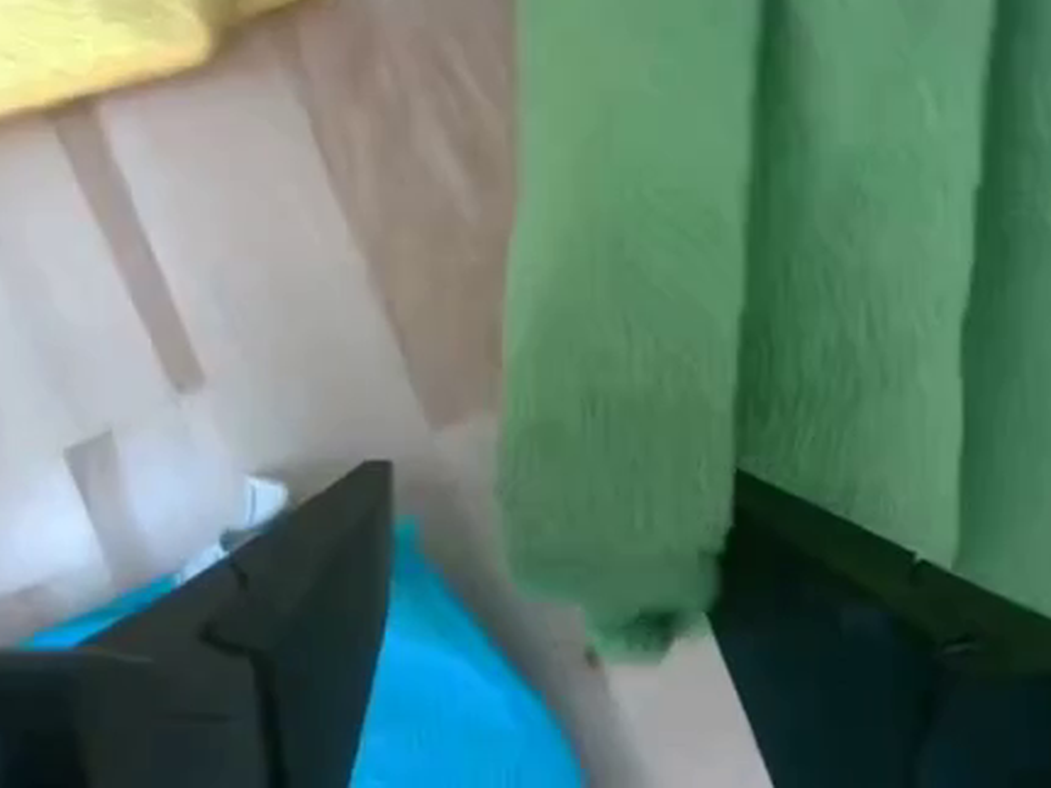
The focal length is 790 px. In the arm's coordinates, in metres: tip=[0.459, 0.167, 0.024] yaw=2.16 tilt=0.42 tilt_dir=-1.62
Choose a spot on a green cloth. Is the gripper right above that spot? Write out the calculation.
Green cloth: at (879, 284)
Where the gripper would land: (538, 486)
Gap right in the picture ≈ 0.043 m
Gap up in the picture ≈ 0.029 m
Picture right, in the arm's axes = (cos(yaw), sin(yaw)) = (cos(2.16), sin(2.16)) = (-0.556, 0.831)
Picture up, in the arm's axes = (-sin(yaw), cos(yaw)) = (-0.831, -0.556)
Move = gap right · picture right + gap up · picture up = 0.043 · (-0.556, 0.831) + 0.029 · (-0.831, -0.556) = (-0.048, 0.020) m
Target = tip + move = (0.459, 0.167) + (-0.048, 0.020) = (0.411, 0.187) m
Length of the move = √((-0.048)² + 0.020²) = 0.052 m
Lined up (within 0.02 m)? 0.052 ≥ 0.02, so no
